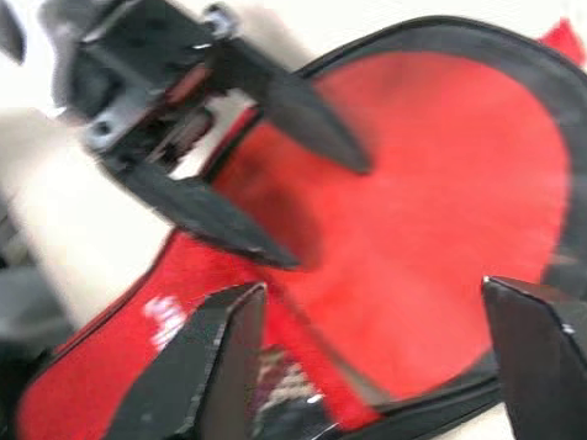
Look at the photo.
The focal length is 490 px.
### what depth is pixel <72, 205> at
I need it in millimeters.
290

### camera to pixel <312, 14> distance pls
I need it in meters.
0.283

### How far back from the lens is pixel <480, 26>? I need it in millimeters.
215

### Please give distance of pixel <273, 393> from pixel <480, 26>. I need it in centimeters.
17.9

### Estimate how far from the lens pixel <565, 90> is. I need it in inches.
7.5

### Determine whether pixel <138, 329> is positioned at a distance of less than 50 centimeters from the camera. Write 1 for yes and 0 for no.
1

